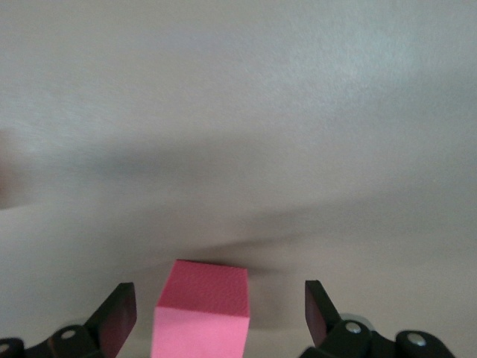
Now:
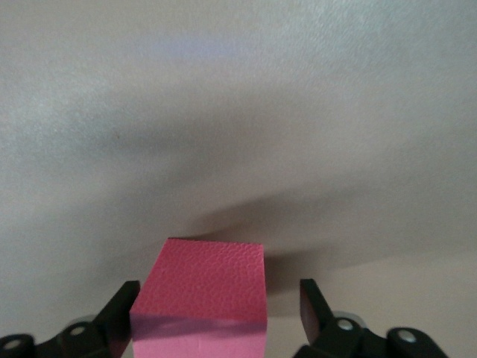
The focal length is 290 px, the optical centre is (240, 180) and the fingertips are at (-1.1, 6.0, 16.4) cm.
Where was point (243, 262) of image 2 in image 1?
[232, 279]
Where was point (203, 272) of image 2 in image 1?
[204, 284]
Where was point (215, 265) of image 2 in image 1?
[213, 280]
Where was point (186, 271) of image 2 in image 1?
[192, 283]
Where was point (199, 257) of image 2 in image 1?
[201, 274]
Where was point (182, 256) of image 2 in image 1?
[188, 273]
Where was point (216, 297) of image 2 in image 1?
[215, 301]
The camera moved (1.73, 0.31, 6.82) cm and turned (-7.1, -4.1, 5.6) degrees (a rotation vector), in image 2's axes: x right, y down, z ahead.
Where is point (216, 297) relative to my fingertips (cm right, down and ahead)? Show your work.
Match in image 1: (215, 301)
Lens distortion: small
Corrected for the turn = (215, 301) rotated by (7.1, 4.1, -5.6) degrees = (246, 261)
Shift in y = 261 − 297 = -36 px
Pixels from centre = 261 − 180 = 81 px
Depth = (focal length × move down − pixels from centre × move ahead) ÷ shift = (290 × 0.31 − 81 × 6.82) ÷ (-36) = (89.9 − 552.42) ÷ (-36) = -462.52 ÷ (-36) = 12.8 cm
Right of the camera = (x − centre x) × depth ÷ focal length = (216 − 240) × 12.8 ÷ 290 = -1.1 cm
Down from the camera = (y − centre y) × depth ÷ focal length = (297 − 180) × 12.8 ÷ 290 = 5.2 cm
From the fingertips = (right, down, depth) − fingertips = (-1.1, 5.2, 12.8) − (-1.1, 6.0, 16.4) = (0.0, -0.8, -3.6) cm
Between the fingers? maybe
